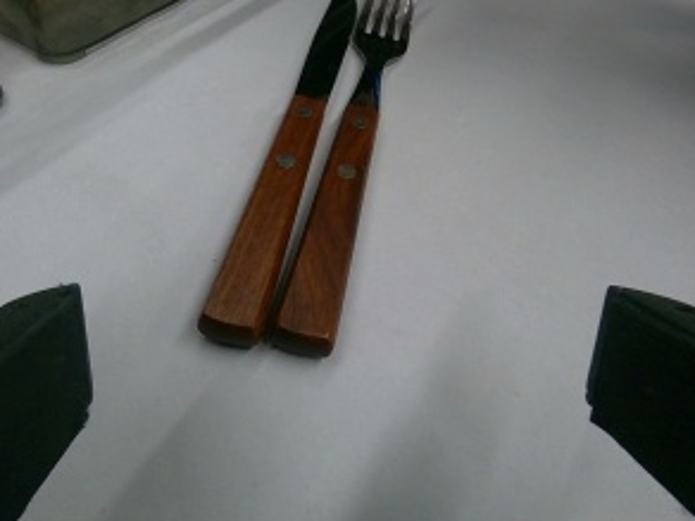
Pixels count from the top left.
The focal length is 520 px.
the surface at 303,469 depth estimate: 112 mm
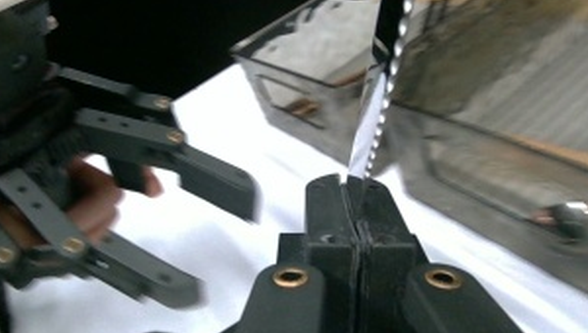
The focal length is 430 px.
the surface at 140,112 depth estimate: 205 mm
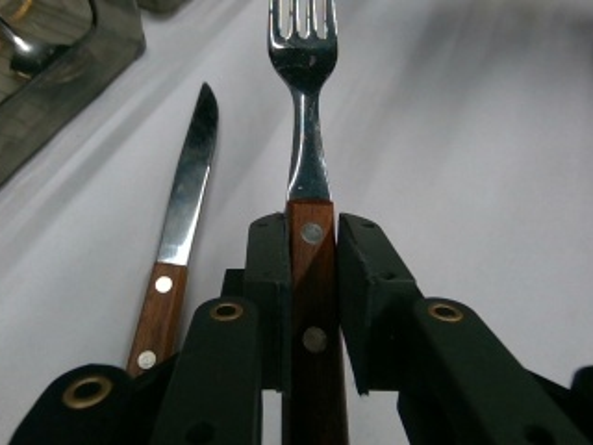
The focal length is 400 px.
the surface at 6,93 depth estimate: 189 mm
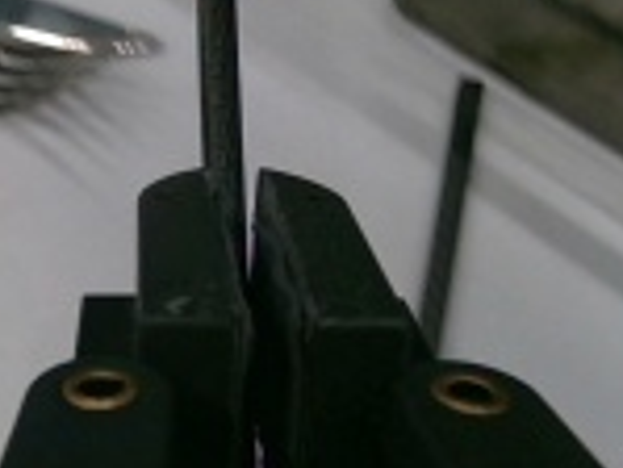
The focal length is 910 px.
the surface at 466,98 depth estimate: 227 mm
